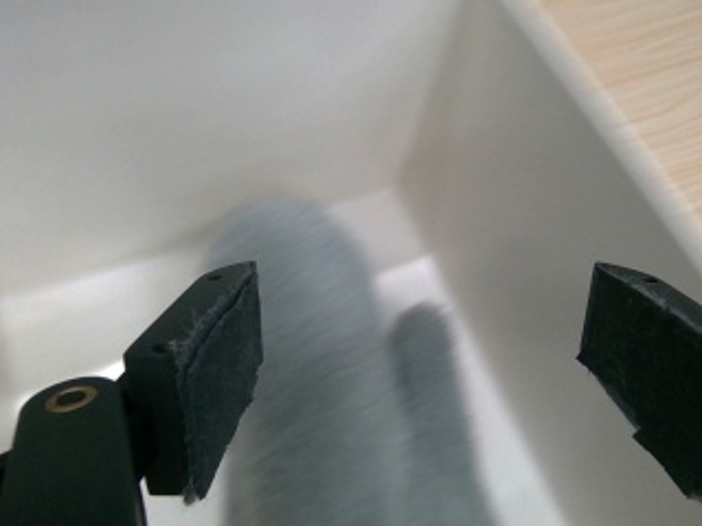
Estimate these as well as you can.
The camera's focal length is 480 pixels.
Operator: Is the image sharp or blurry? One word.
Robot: Blurry
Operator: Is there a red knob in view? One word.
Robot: No
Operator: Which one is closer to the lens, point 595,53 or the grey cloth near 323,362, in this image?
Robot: The grey cloth near 323,362
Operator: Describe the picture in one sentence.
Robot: A black two-jaw gripper is held open over a soft grey, mitten-shaped item in a white box or drawer, with a light wood-grain surface at the top right.
